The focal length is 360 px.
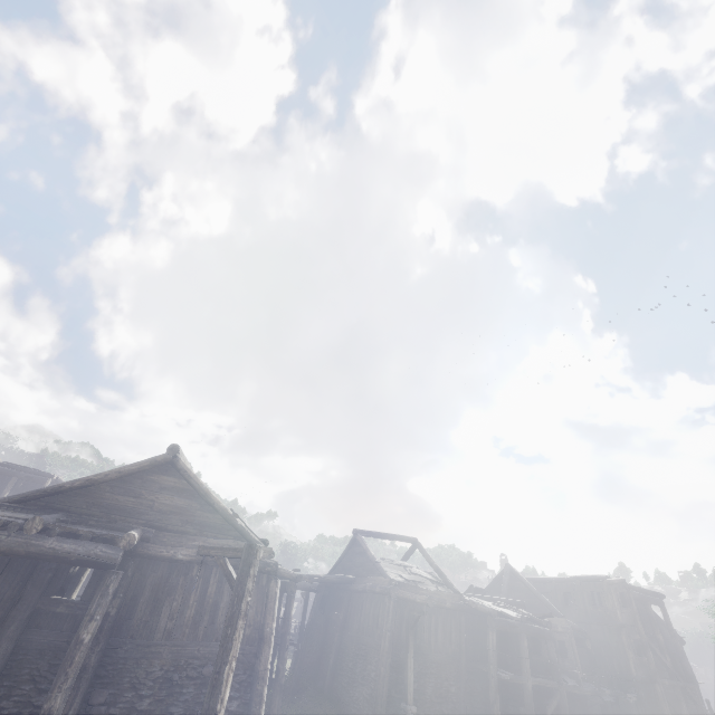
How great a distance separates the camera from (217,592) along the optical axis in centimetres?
1190

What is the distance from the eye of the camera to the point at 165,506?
12.6 m

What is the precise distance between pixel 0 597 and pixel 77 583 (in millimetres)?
4655

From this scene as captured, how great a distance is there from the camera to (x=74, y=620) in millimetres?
10250

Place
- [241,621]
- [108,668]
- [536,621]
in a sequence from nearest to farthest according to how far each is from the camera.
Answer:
[241,621] → [108,668] → [536,621]

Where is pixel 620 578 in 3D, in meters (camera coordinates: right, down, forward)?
(20.58, 17.26, 27.97)

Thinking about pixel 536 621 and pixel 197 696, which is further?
pixel 536 621

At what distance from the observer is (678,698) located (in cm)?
2469

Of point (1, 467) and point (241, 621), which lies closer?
point (241, 621)

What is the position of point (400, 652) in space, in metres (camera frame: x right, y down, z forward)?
(2.20, 15.12, 18.30)

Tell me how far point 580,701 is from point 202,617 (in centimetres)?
2516

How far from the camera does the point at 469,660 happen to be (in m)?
19.6

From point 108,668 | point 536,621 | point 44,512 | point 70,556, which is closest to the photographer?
point 70,556

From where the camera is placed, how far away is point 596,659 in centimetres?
2580

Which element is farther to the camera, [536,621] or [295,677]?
[536,621]

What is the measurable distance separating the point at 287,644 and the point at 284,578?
256cm

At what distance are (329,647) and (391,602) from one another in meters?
6.69

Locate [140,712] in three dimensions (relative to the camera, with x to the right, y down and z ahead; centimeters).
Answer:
(-599, 977, 985)

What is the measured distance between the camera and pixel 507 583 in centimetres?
2723

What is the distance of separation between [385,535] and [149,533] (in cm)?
1761

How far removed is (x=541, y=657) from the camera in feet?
72.5

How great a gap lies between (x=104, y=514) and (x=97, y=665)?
4.04 m

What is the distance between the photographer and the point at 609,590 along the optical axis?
2677 cm
